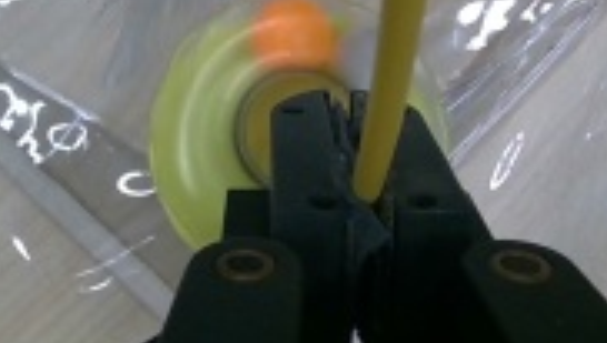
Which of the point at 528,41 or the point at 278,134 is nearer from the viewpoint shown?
the point at 278,134

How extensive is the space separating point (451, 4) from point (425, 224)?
206mm

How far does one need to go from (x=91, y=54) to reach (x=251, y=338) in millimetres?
223

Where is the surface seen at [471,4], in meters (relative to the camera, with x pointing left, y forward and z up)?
(-0.064, 0.275, 0.064)

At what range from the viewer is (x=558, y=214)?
0.281m

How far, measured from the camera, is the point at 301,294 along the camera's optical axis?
2.85 inches

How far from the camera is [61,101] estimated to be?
0.266m

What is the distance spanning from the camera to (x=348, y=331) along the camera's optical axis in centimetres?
9.1

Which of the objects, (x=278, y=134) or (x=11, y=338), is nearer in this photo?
(x=278, y=134)

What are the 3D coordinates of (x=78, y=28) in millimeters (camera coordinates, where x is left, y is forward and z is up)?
(85, 266, 54)

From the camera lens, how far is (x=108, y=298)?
0.895 feet

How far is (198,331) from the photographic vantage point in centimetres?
6.6

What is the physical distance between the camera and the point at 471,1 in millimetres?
275

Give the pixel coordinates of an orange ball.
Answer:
(295,28)

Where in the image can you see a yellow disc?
(195, 131)

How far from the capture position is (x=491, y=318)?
69 millimetres

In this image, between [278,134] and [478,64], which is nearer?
[278,134]

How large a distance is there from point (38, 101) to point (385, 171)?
20.4 centimetres
